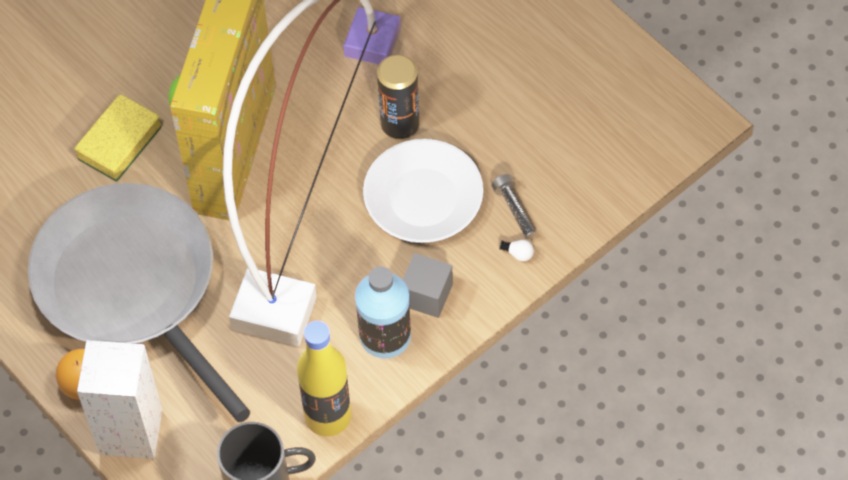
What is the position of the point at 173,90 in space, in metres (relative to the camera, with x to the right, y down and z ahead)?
(-0.337, -0.201, 3.081)

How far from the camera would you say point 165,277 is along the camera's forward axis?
3002 mm

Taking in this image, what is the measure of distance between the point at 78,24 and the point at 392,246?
570 mm

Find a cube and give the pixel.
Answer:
(428, 284)

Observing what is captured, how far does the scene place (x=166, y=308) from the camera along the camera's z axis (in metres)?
2.980

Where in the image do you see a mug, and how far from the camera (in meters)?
(258, 454), 2.876 meters

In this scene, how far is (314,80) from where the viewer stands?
3.153m

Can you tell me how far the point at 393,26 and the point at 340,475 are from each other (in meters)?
0.892

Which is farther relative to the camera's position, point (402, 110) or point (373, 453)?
point (373, 453)

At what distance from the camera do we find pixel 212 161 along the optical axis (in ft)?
9.571

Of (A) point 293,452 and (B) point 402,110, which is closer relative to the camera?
(A) point 293,452

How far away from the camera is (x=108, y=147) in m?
3.070

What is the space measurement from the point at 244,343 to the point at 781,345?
1204 millimetres

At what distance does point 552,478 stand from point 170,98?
3.343 feet

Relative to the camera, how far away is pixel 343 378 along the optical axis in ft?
9.128

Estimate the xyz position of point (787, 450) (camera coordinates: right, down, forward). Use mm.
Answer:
(592, 343, 3736)

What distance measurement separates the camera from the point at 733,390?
3.791m

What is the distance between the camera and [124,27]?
10.506 ft

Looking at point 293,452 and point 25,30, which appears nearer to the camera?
point 293,452
